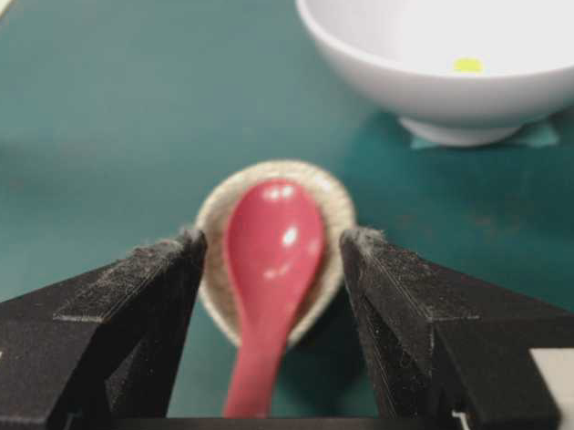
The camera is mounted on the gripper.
[INFO] closer to camera (the surface at column 121, row 245 vs the pink spoon at column 267, row 260): the pink spoon at column 267, row 260
[INFO] closer to camera (the surface at column 502, row 33 vs the surface at column 231, row 292): the surface at column 231, row 292
[INFO] closer to camera (the surface at column 270, row 204 vs the surface at column 199, row 98): the surface at column 270, row 204
[INFO] closer to camera (the surface at column 156, row 385 vs the surface at column 241, row 278): the surface at column 156, row 385
